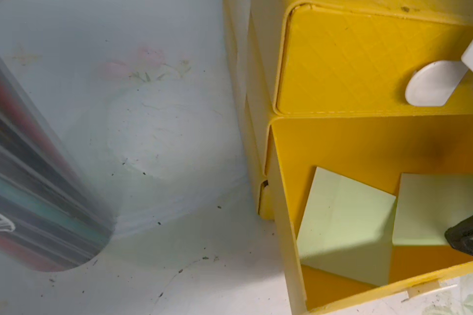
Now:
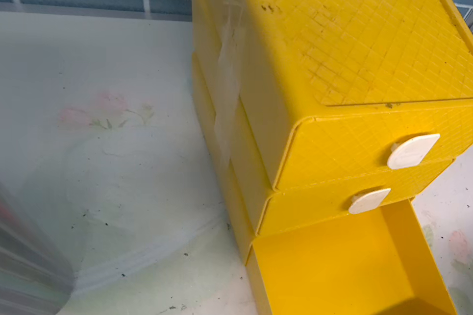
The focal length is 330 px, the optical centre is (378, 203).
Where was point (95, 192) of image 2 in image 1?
[134, 142]
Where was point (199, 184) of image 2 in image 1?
[233, 140]
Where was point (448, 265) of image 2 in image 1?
out of view
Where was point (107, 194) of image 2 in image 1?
[145, 145]
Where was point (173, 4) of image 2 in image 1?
out of view
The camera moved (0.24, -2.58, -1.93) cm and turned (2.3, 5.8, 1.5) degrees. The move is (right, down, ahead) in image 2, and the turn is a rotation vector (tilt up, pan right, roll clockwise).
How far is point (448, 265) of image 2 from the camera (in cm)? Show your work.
Match in image 1: out of view, so can't triangulate
Depth by eye ≈ 46.0 cm
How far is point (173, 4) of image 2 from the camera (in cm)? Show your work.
Match in image 1: out of view, so can't triangulate
Depth by eye ≈ 44.6 cm
